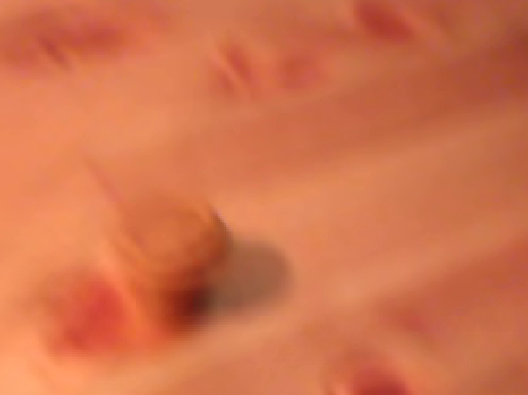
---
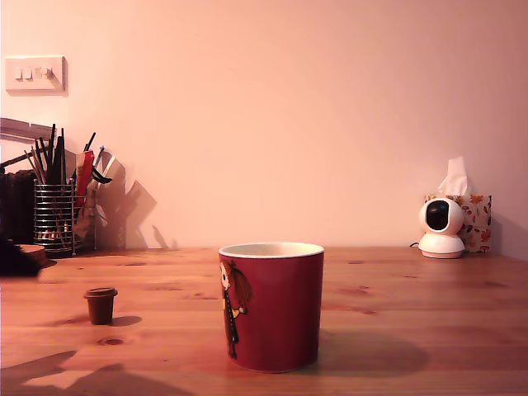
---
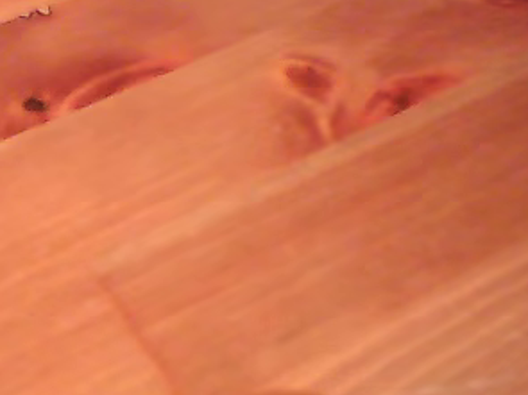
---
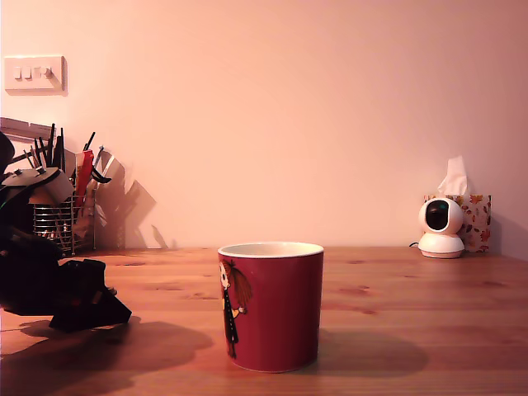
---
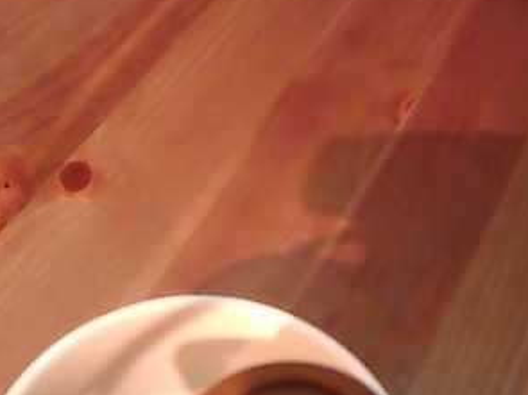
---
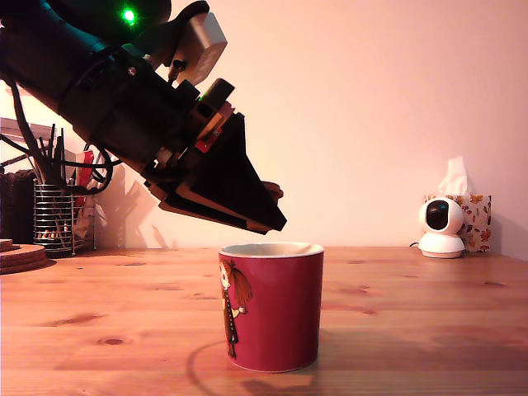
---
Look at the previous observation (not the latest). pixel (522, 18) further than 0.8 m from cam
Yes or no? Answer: No.
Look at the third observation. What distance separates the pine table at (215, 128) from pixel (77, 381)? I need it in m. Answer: Just about 0.07 m.
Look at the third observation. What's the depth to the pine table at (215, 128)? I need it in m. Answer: Looks like 0.20 m.
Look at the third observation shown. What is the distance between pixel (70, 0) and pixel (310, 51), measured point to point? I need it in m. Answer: Estimated: 0.07 m.
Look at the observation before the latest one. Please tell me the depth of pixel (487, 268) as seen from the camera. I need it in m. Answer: Depth: 0.28 m.
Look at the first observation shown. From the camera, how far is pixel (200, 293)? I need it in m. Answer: Roughly 0.24 m.
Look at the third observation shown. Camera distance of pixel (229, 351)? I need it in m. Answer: Approximately 0.15 m.
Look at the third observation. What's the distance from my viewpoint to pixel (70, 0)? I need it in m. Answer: 0.24 m or so.
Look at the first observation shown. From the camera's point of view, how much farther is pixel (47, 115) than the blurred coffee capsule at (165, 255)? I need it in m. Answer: Estimated 0.09 m.
